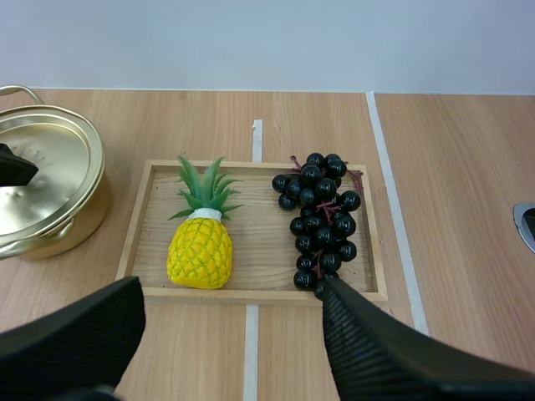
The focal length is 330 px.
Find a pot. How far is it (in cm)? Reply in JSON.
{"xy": [46, 191], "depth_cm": 30.1}
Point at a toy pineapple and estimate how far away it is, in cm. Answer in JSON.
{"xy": [201, 246], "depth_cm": 28.3}
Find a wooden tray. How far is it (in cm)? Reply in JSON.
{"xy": [158, 242], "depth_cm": 34.5}
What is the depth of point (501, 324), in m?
0.315
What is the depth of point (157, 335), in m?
0.307
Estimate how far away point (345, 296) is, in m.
0.094
